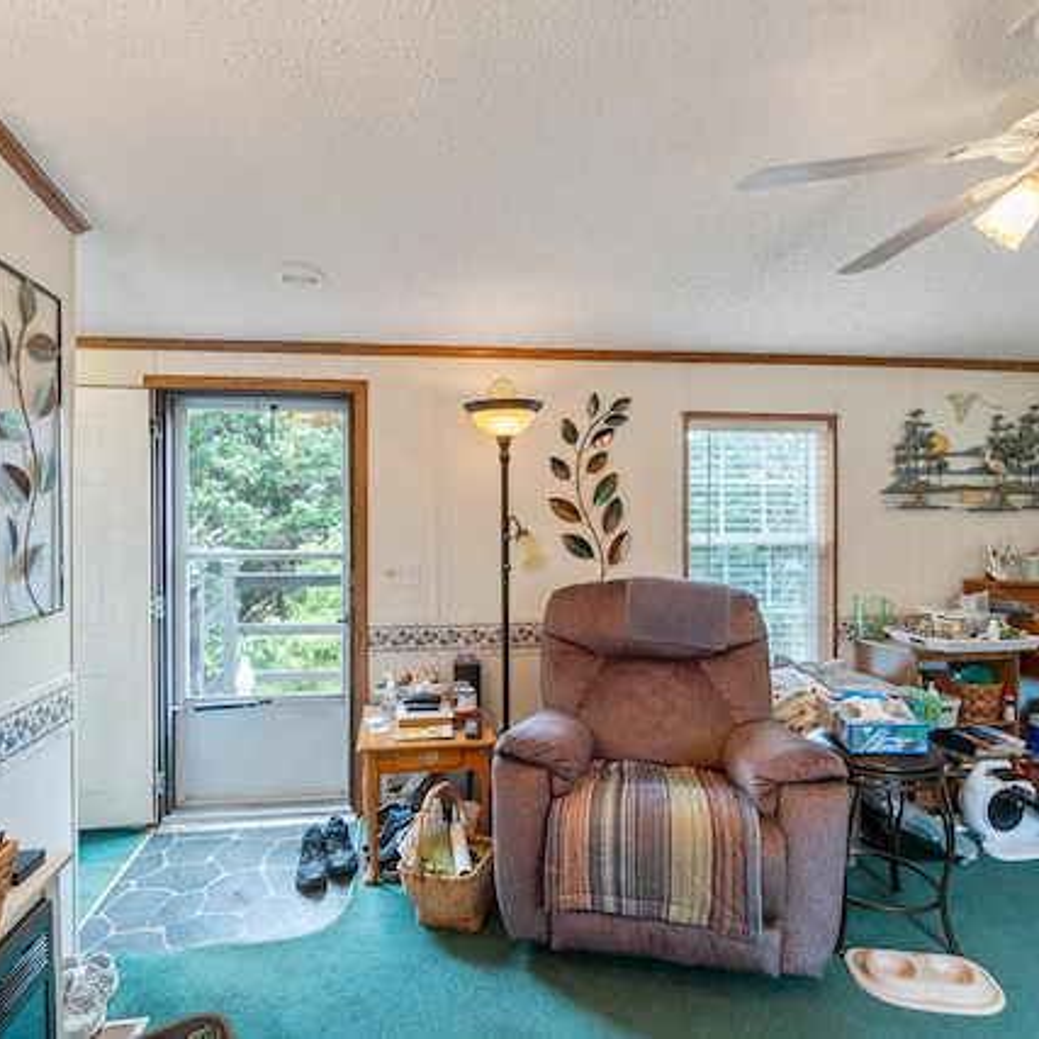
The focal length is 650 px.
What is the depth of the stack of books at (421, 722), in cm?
263.1
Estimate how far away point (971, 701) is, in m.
2.984
